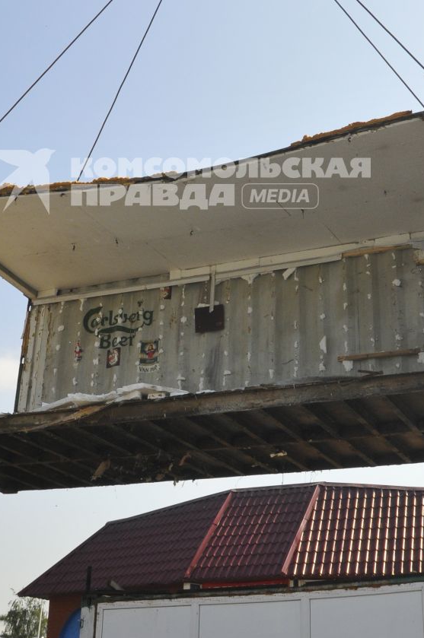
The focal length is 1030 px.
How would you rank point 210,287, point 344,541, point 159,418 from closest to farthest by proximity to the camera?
point 159,418, point 210,287, point 344,541

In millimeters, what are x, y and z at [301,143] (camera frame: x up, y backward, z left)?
(1782, -10338, -913)

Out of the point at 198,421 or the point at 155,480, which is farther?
the point at 155,480

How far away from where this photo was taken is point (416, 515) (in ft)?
68.5

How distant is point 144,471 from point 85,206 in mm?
3602

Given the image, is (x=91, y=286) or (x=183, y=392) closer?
(x=183, y=392)

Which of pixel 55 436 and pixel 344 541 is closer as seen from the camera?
pixel 55 436

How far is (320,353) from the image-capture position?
1187 cm

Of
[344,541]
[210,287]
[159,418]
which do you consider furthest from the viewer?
[344,541]

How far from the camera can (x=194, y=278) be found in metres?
13.2

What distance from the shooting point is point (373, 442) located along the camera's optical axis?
11.7 metres

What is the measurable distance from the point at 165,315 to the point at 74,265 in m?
1.33

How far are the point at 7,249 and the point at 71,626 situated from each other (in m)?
13.3

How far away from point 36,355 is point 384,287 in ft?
15.1

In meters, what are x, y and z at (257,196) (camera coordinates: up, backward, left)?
(1.35, -11.25, -0.50)

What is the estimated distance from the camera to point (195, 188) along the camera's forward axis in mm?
11129

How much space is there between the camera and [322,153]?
1041 cm

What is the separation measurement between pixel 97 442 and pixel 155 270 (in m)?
2.40

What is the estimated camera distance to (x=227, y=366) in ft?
40.5

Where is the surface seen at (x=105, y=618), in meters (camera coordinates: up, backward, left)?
(-2.27, -8.21, 0.82)

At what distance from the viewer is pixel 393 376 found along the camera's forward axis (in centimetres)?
979

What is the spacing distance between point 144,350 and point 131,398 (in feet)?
5.85

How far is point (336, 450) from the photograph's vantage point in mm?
12045
